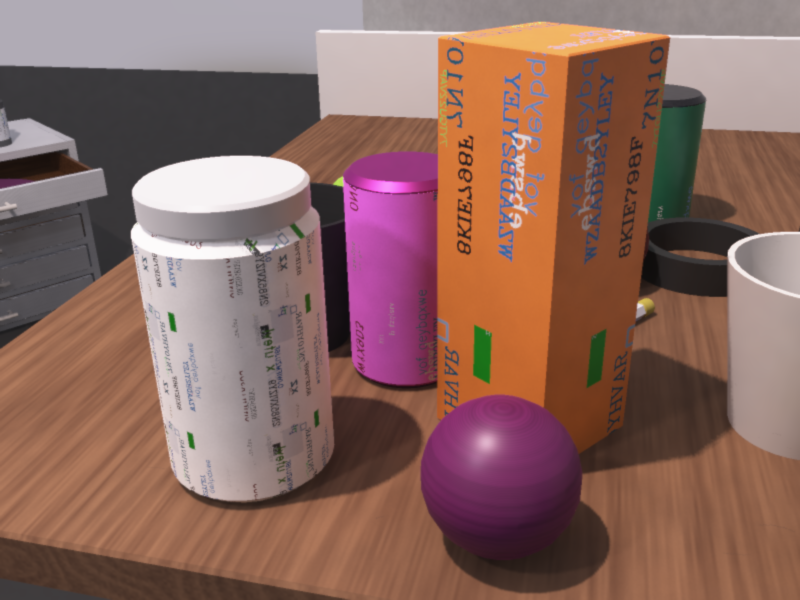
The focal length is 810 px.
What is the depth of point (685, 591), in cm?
32.1
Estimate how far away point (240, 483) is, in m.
0.362
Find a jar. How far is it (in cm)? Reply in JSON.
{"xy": [236, 323], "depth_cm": 32.7}
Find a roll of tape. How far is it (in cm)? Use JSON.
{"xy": [689, 269], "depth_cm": 55.7}
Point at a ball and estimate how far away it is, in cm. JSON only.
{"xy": [501, 477], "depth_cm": 30.3}
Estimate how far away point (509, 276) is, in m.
0.357
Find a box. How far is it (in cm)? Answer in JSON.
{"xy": [544, 215], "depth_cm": 33.1}
